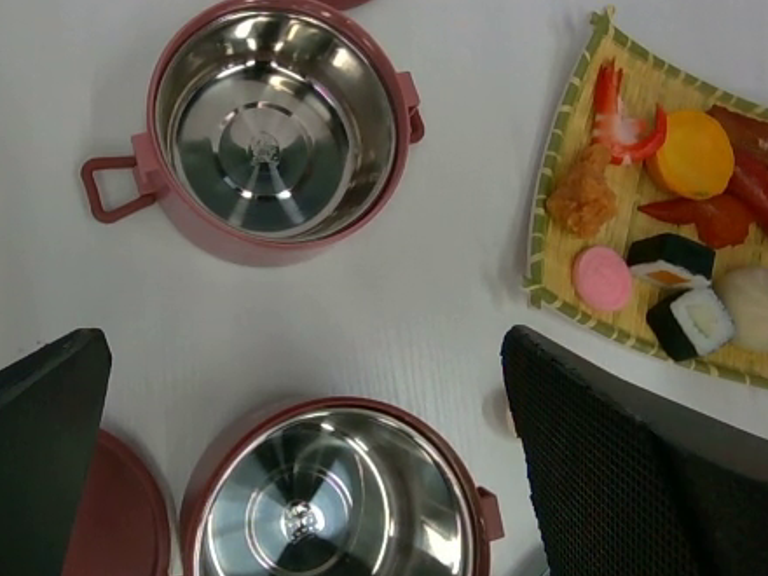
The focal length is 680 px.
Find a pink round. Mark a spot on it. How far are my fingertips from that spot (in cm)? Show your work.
Where the fingertips would meet: pixel (299, 343), depth ≈ 14.9 cm
Pink round: pixel (603, 276), depth ≈ 45.0 cm
Ahead = object depth - fingertip depth = 45.0 - 14.9 = 30.1 cm
Right of the fingertips ≈ 20.3 cm
Down from the fingertips ≈ -0.5 cm
Straight-line distance = sqrt(ahead^2 + right^2 + down^2) = sqrt(30.1^2 + 20.3^2 + (-0.5)^2) = 36.3 cm
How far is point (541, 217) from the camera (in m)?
0.450
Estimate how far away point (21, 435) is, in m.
0.106
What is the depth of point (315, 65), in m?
0.410
